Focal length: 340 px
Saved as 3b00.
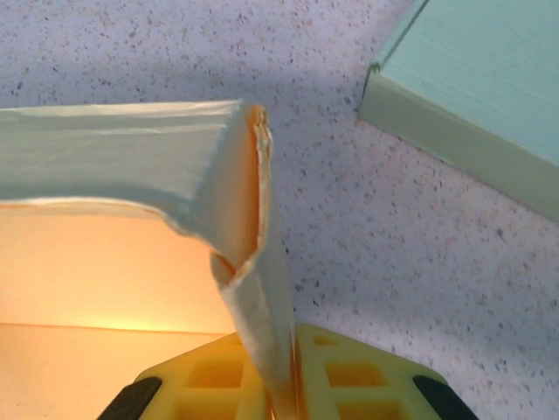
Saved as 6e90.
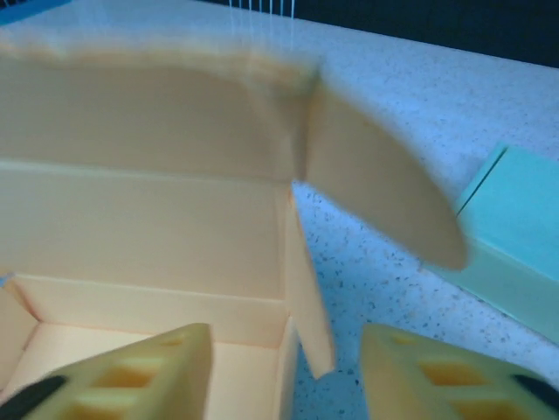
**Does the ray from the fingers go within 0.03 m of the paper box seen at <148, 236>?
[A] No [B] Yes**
A

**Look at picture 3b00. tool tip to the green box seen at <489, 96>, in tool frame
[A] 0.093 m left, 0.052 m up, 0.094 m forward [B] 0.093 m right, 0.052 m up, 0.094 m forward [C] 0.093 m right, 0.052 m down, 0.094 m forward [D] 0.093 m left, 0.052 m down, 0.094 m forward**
B

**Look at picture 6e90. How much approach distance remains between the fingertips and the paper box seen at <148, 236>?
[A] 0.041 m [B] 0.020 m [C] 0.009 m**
A

